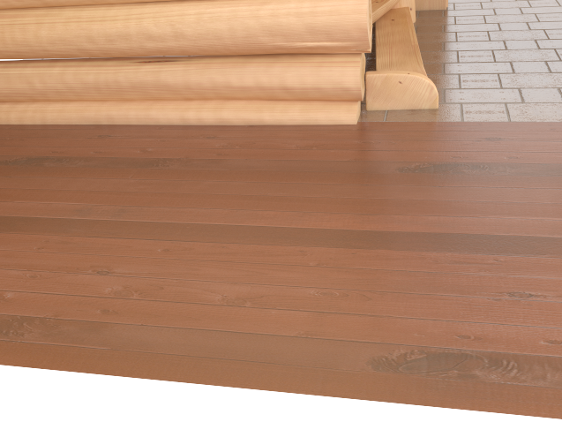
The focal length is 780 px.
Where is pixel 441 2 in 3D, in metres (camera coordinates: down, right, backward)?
(-2.40, 1.84, -9.08)

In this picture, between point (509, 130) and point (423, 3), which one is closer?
point (509, 130)

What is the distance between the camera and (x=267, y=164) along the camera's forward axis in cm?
485

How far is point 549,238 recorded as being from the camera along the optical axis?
3.77 metres

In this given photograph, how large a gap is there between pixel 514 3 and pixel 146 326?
7.37m

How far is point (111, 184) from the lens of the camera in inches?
184

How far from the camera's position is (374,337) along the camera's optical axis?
3.09m

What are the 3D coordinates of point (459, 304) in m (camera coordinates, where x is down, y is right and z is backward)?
(0.38, 0.72, -3.28)

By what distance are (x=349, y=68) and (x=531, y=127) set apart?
4.06ft

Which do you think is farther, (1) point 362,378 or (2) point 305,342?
(2) point 305,342

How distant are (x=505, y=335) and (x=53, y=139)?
144 inches

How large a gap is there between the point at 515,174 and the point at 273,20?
1.90 metres

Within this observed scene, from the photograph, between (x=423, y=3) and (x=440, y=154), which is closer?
(x=440, y=154)

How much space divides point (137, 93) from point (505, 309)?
3.42 m

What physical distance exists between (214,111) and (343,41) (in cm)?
105

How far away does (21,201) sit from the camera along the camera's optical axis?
451 centimetres

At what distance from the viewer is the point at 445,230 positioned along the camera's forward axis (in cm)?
390

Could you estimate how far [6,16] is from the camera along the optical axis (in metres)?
5.69

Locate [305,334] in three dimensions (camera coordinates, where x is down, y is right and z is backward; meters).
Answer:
(0.48, 0.09, -3.13)

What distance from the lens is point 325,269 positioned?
3.60 m

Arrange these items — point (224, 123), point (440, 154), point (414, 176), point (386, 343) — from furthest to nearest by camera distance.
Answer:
point (224, 123) → point (440, 154) → point (414, 176) → point (386, 343)

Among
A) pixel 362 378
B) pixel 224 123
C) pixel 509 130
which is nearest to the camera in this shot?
pixel 362 378

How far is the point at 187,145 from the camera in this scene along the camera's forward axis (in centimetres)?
527
